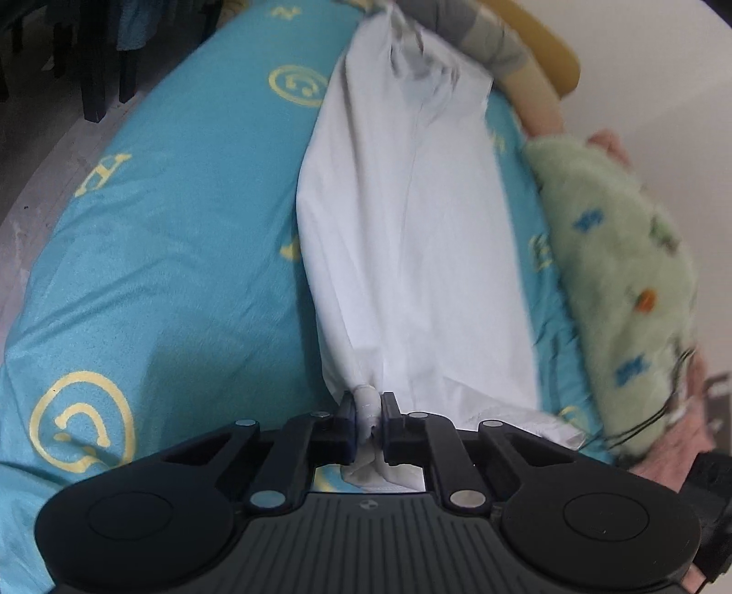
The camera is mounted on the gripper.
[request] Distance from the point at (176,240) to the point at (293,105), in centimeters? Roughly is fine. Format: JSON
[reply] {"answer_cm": 20}
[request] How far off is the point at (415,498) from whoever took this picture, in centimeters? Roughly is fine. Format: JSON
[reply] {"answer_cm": 6}
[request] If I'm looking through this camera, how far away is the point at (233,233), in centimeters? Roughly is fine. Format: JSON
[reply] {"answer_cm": 24}
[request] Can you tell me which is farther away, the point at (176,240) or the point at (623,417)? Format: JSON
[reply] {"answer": "point at (623,417)"}
